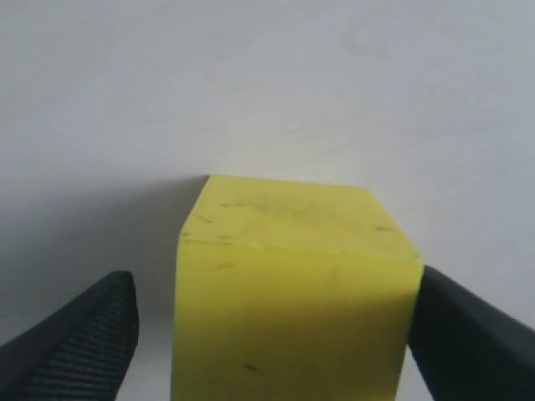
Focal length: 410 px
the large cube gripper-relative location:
Right 0.2 in / up 0.6 in / back 0.5 in
